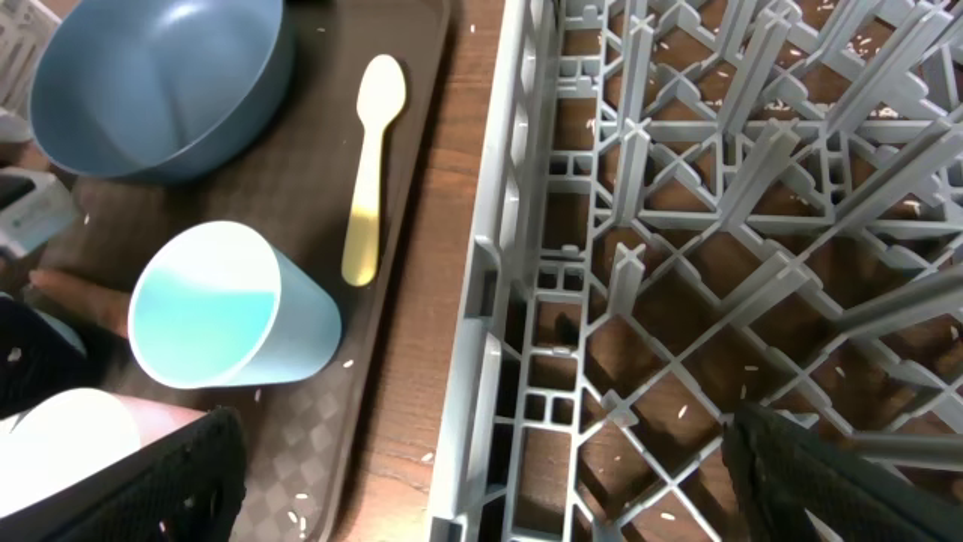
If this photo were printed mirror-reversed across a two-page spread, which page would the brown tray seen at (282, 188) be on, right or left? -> right
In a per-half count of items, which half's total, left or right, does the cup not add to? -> right
